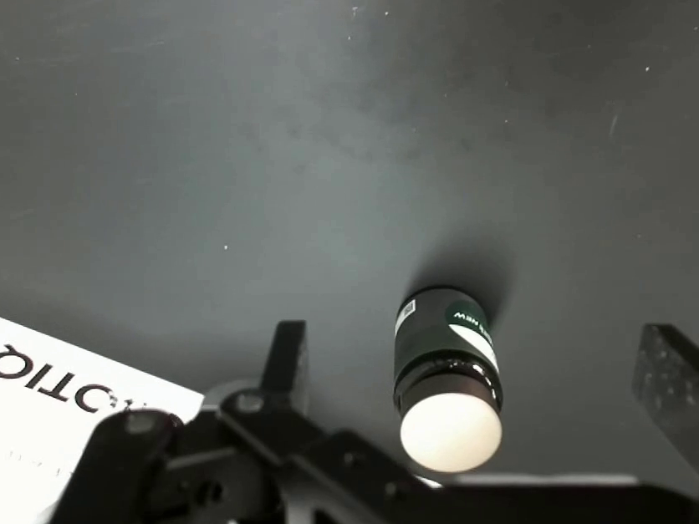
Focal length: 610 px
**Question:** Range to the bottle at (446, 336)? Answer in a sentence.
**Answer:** The distance from the camera to the bottle at (446, 336) is 36.0 cm.

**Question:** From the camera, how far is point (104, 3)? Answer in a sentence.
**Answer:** Point (104, 3) lies at roughly 35.9 cm from the camera.

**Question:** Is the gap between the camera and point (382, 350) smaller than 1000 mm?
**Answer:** Yes.

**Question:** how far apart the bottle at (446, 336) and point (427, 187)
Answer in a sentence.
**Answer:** Measured point to point, the bottle at (446, 336) and point (427, 187) are 9.6 cm apart.

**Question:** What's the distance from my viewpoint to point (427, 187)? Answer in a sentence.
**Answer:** Measured from the camera, point (427, 187) is 39.0 cm away.

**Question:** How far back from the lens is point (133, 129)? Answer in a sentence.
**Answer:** Point (133, 129) has a depth from the camera of 39.1 cm.

